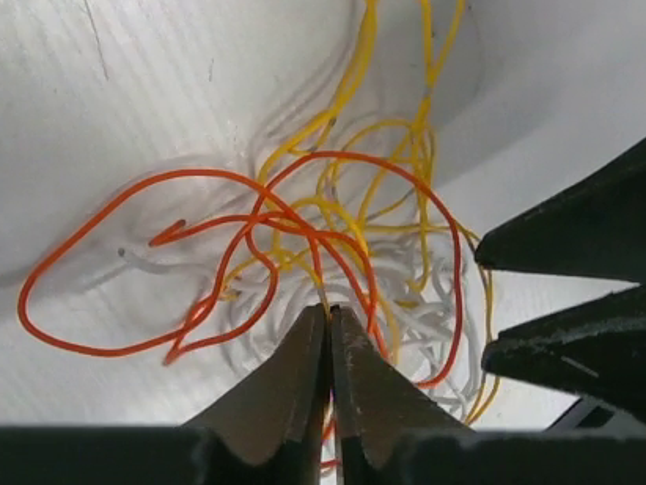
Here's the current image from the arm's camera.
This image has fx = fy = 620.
**Depth reading at the bench @ (16, 51)?
(a) 0.13 meters
(b) 0.20 meters**
(a)

**camera to the point at (629, 408) distance pls
(a) 0.17 meters
(b) 0.35 meters**
(a)

**Can you tell if the point at (88, 52) is more than 0.1 meters away from the camera?
(a) Yes
(b) No**
(a)

**What distance is the point at (118, 185) from the camera at?
(a) 0.16 meters
(b) 0.10 meters**
(a)

**If I drew a straight line from the bench @ (16, 51) to the point at (255, 253), how long would it be?
(a) 0.08 meters
(b) 0.04 meters**
(a)

**The point at (535, 344) is how far from the camera?
(a) 0.16 meters
(b) 0.09 meters**
(a)

**Can you tell how far the point at (393, 231) is from the camera?
(a) 0.13 meters
(b) 0.08 meters
(c) 0.35 meters
(d) 0.22 meters**
(d)

